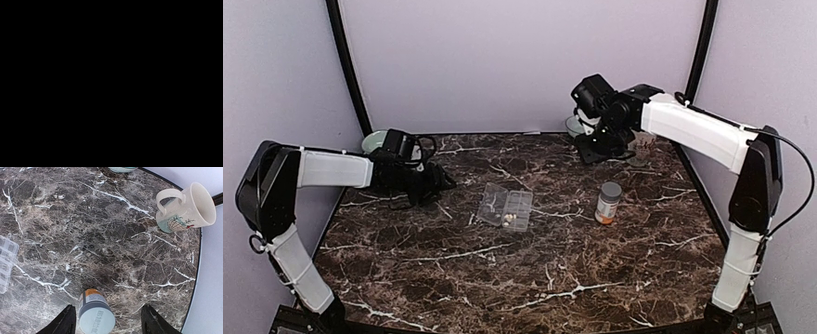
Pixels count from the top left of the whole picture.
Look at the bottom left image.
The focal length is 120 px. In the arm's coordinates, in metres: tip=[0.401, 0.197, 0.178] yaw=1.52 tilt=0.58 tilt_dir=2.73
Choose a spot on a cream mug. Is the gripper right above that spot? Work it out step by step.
Cream mug: pixel (186, 210)
Spot straight below the gripper: (92, 281)
Offset right in the picture ≈ 0.159 m
Offset up in the picture ≈ 0.134 m
Picture right, in the arm's axes = (cos(yaw), sin(yaw)) = (cos(1.52), sin(1.52)) = (0.051, 0.999)
Picture up, in the arm's axes = (-sin(yaw), cos(yaw)) = (-0.999, 0.051)
Move = offset right * picture right + offset up * picture up = 0.159 * (0.051, 0.999) + 0.134 * (-0.999, 0.051) = (-0.126, 0.166) m
Target = tip + move = (0.401, 0.197) + (-0.126, 0.166) = (0.275, 0.363) m
Length of the move = sqrt((-0.126)^2 + 0.166^2) = 0.208 m
Lined up (within 0.02 m)? 0.208 >= 0.02, so no
